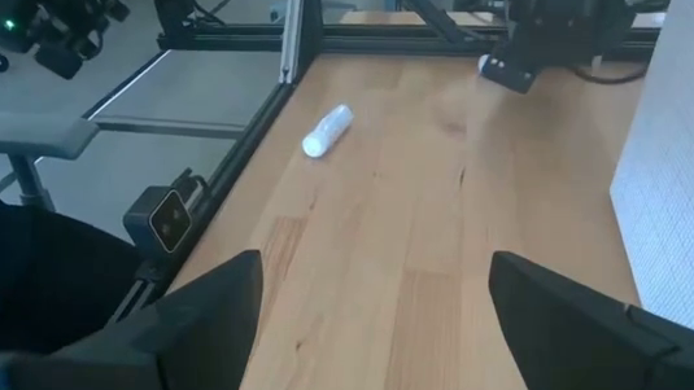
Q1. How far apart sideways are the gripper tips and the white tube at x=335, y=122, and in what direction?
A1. Left by 1.9 centimeters

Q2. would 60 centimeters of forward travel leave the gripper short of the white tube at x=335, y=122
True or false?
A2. False

